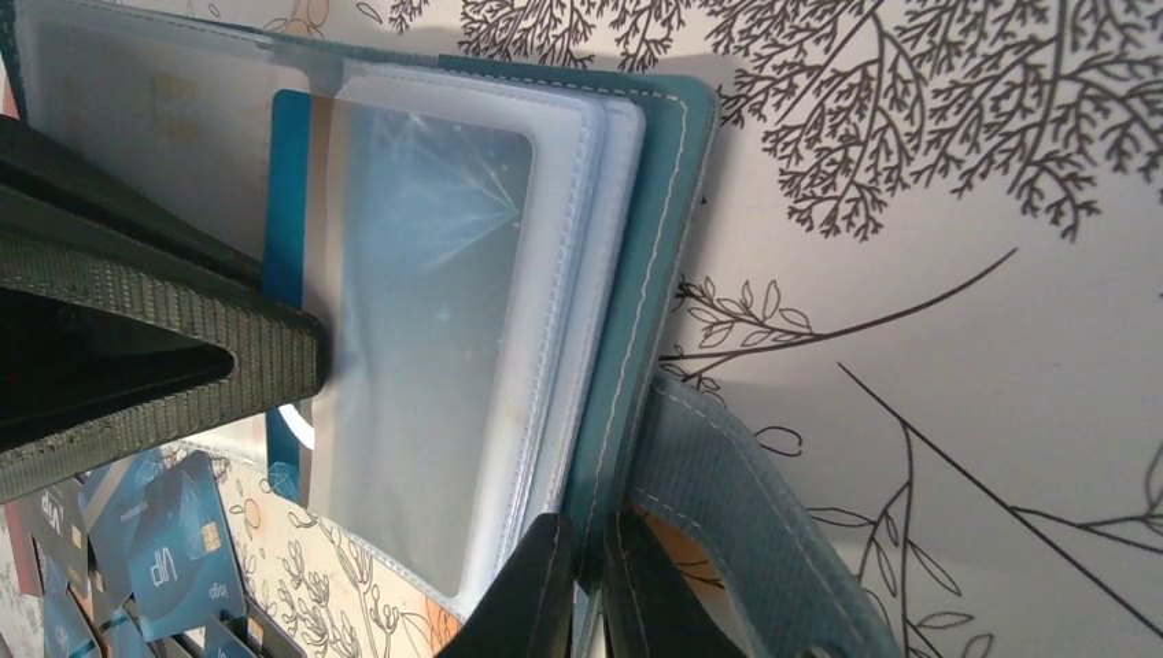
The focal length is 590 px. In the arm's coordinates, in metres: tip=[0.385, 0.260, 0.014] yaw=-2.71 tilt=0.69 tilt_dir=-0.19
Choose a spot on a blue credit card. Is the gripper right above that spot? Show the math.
Blue credit card: at (180, 551)
Spot straight below the gripper: (596, 543)
Offset right in the image ≈ -0.175 m
Offset up in the image ≈ -0.046 m
Image right, in the arm's axes = (cos(yaw), sin(yaw)) = (cos(-2.71), sin(-2.71)) = (-0.908, -0.418)
Image up, in the arm's axes = (-sin(yaw), cos(yaw)) = (0.418, -0.908)
Move = offset right × image right + offset up × image up = -0.175 × (-0.908, -0.418) + (-0.046) × (0.418, -0.908) = (0.140, 0.115) m
Goal = tip + move = (0.385, 0.260) + (0.140, 0.115) = (0.525, 0.375) m
Distance to move = √(0.140² + 0.115²) = 0.181 m
Lined up (within 0.02 m)? 0.181 ≥ 0.02, so no
